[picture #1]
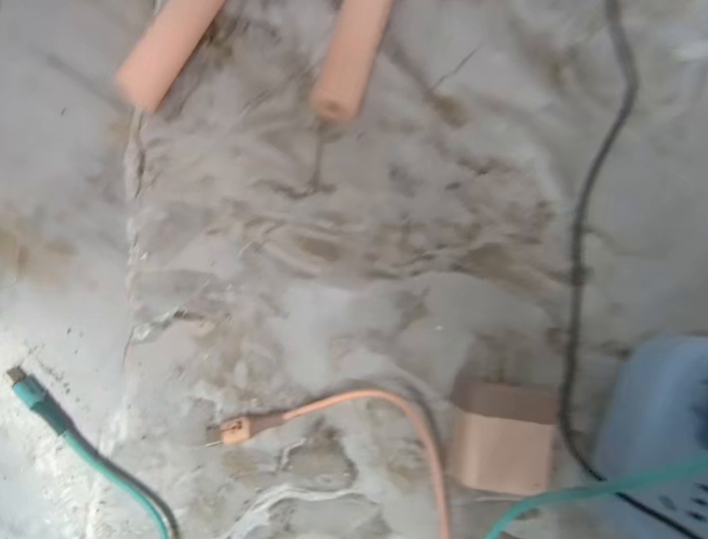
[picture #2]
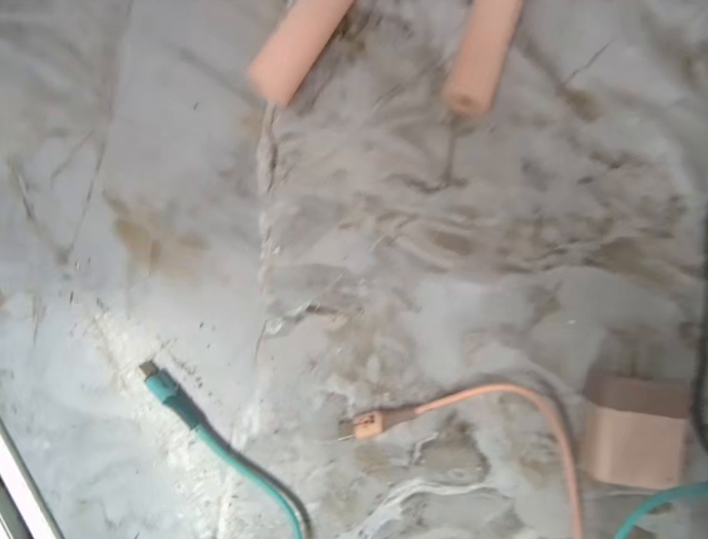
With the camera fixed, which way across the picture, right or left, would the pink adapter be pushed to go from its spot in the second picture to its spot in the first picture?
Left.

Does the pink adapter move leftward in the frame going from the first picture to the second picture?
No.

